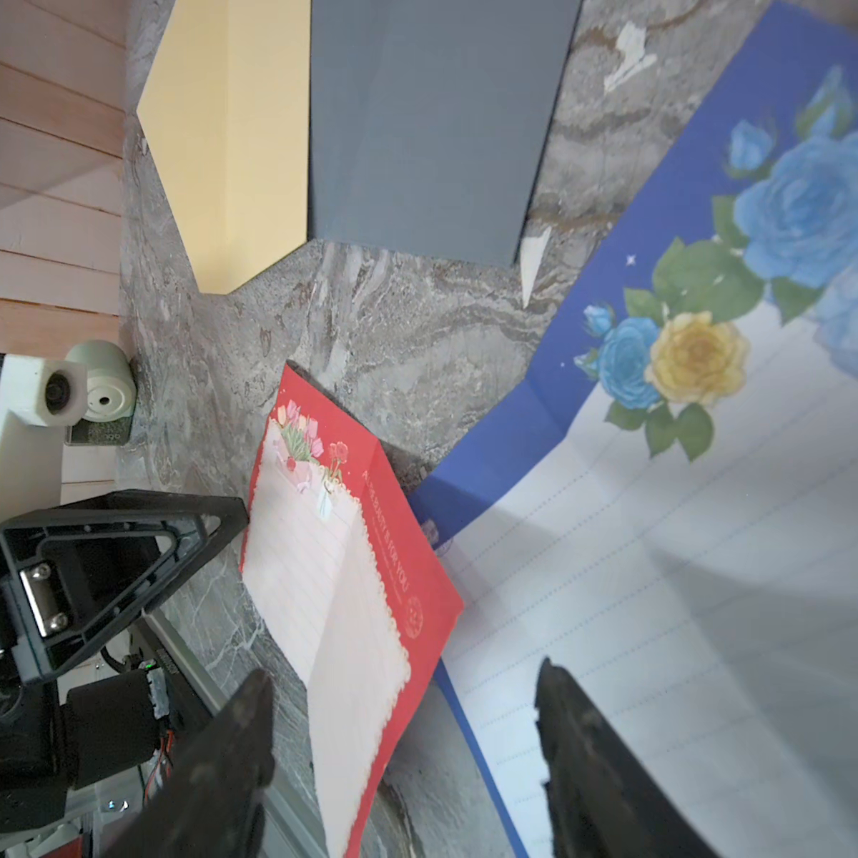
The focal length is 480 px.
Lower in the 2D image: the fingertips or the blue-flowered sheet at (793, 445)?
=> The fingertips
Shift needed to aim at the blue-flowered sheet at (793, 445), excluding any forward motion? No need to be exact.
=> Right: 3 inches / up: 2 inches
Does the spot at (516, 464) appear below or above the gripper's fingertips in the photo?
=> Above
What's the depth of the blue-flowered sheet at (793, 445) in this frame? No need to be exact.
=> 4 inches
